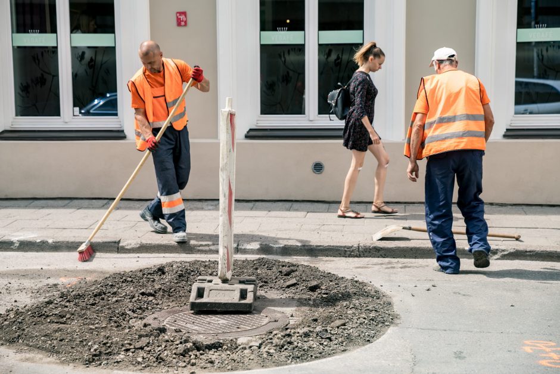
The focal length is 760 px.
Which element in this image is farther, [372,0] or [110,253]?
[372,0]

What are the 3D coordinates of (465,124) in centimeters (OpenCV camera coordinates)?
(158, -53, 644)

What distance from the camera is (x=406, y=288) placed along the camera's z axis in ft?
20.2

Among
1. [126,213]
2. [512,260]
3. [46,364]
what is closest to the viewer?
[46,364]

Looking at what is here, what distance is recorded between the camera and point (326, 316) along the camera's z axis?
5.23 meters

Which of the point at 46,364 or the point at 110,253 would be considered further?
the point at 110,253

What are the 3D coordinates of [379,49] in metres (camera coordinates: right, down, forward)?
(1.15, -1.58, 8.71)

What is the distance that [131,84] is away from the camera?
7.53 meters

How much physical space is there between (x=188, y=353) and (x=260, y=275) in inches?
79.4

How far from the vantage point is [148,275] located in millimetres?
6352

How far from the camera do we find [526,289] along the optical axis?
20.0ft

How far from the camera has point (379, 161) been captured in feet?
29.3

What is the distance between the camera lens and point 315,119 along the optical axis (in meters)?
10.3

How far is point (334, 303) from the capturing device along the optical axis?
559 cm

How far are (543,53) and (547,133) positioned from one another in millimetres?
1054

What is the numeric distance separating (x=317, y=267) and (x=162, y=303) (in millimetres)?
1709

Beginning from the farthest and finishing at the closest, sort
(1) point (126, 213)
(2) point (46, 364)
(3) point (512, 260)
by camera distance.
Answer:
(1) point (126, 213), (3) point (512, 260), (2) point (46, 364)

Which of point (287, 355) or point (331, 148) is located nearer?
point (287, 355)

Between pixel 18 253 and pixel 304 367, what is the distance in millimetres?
4451

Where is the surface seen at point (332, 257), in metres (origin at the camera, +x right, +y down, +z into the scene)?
(0.52, 0.70, 7.51)

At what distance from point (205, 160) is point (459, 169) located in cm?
420

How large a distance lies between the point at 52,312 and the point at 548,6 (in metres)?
7.38

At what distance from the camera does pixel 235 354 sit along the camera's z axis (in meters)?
4.55
